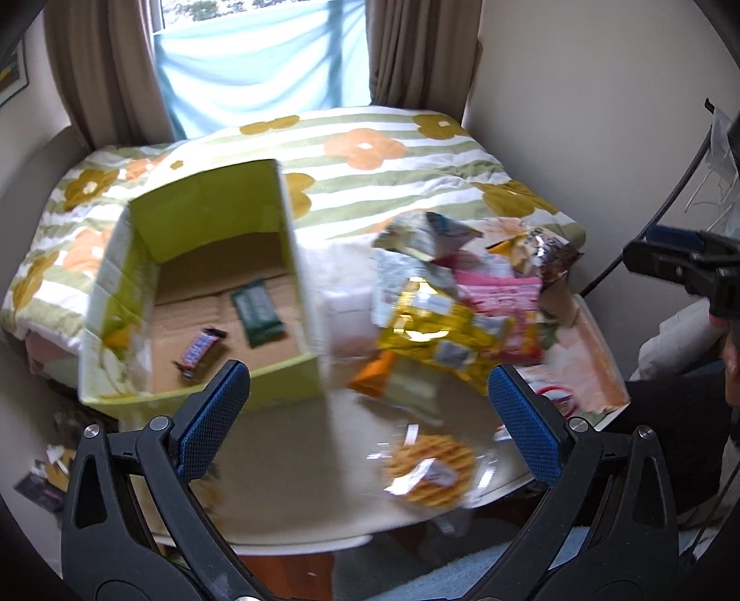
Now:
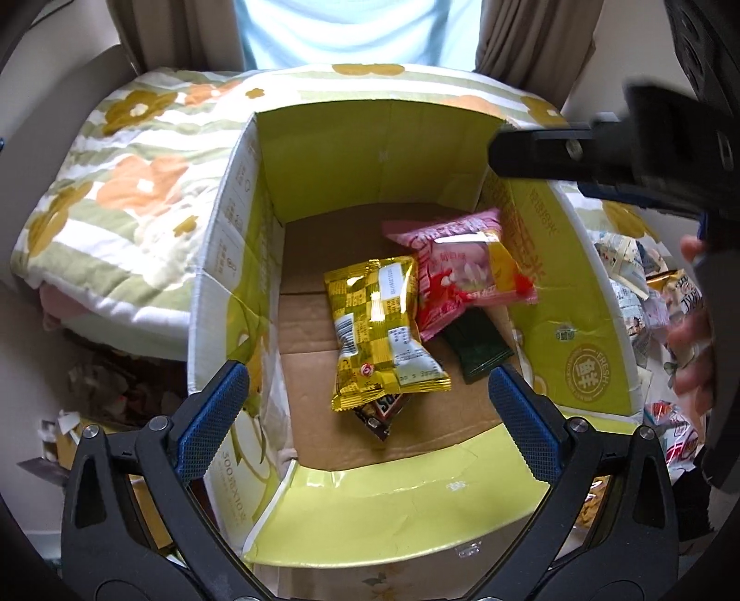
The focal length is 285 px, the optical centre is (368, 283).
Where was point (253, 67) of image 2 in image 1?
[183, 137]
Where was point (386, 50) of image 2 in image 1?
[292, 101]
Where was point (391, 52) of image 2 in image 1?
[297, 102]
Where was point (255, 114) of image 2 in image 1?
[129, 201]
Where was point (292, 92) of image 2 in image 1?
[205, 159]
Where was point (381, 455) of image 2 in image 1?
hidden
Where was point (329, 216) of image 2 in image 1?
[185, 255]
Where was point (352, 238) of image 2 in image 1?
[196, 266]
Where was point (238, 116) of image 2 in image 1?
hidden
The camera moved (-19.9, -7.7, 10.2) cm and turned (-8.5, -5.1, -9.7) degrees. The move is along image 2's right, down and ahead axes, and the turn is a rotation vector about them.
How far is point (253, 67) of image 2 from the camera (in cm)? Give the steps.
In image 1: (183, 137)
Lens distortion: too large to triangulate
Depth: about 100.1 cm
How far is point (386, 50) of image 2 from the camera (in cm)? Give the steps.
In image 1: (292, 101)
Lens distortion: too large to triangulate
Depth: about 98.8 cm
